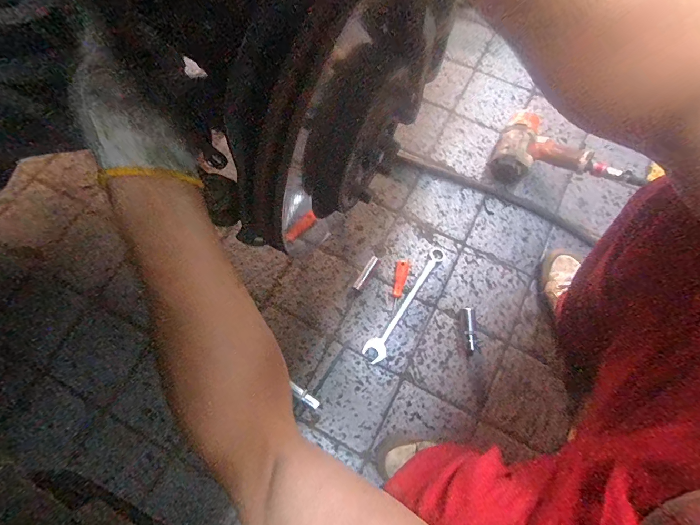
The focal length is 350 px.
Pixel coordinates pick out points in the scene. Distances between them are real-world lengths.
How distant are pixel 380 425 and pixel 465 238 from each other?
1.381ft

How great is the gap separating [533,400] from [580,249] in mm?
341

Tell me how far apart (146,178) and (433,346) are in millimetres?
572

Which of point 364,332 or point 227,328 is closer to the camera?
point 227,328

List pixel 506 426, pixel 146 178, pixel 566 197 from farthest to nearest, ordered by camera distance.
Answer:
pixel 566 197
pixel 506 426
pixel 146 178

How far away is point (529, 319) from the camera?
701 mm

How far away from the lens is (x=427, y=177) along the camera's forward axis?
807 millimetres

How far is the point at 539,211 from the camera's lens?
0.78m

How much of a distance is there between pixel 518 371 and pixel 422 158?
50.7 centimetres

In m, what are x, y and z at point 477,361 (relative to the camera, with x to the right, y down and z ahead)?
(0.249, 0.193, 0.678)

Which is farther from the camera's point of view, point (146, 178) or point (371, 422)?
point (371, 422)

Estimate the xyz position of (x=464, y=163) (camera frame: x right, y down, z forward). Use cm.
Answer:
(26.8, -23.1, 81.4)

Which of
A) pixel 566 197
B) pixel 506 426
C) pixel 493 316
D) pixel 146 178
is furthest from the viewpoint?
pixel 566 197

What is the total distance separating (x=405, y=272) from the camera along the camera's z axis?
0.73 m

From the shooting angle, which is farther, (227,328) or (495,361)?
(495,361)

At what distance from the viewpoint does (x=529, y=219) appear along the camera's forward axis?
768 millimetres

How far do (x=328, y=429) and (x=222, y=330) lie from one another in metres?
0.44

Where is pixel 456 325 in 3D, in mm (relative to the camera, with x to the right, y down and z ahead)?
(213, 127, 696)

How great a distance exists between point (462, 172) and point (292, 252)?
17.02 inches

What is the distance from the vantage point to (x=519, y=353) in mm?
681

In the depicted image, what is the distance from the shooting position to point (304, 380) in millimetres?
665

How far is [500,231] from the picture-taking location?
2.503 ft

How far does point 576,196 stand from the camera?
0.79m
